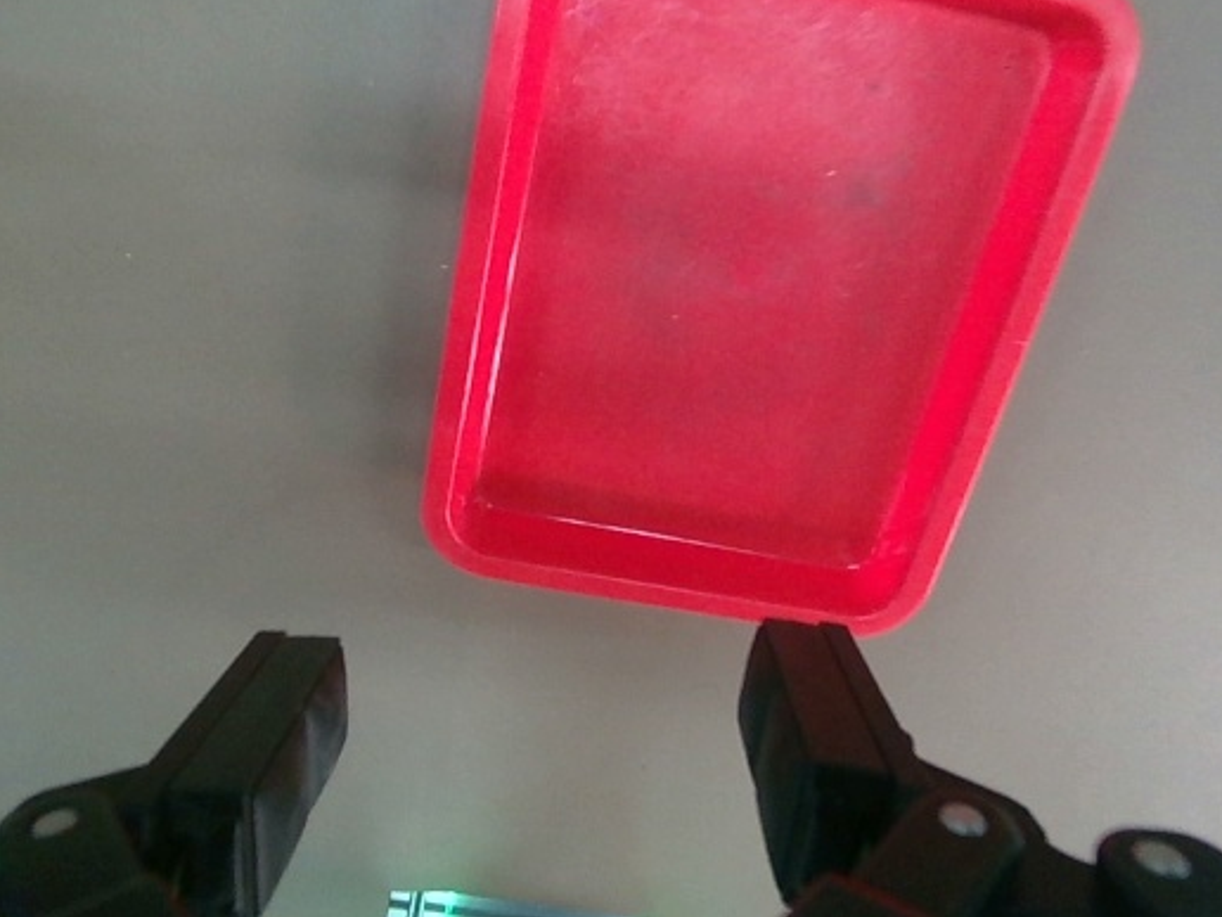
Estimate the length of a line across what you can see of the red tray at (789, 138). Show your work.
Real size ≈ 26.1 cm
Opposite edges: (470, 198), (1031, 328)
Size in the image = √((1031 - 470)² + (328 - 198)²) = 576 px
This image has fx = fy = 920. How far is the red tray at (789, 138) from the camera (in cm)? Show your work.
Distance = focal length × real size / size in the image = 920 × 26.1 / 576 = 41.7 cm
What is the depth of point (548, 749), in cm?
55.0
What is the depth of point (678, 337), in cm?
45.1
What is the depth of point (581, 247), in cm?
43.4
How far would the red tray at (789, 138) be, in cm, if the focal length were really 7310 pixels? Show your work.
Distance = focal length × real size / size in the image = 7310 × 26.1 / 576 = 331.2 cm
